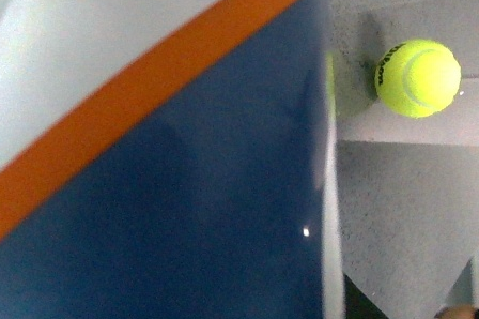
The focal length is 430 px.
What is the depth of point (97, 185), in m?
0.10
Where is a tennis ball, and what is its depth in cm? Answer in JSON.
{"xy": [418, 72], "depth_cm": 34.0}
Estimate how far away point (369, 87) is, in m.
0.38
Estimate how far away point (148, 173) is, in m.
0.11
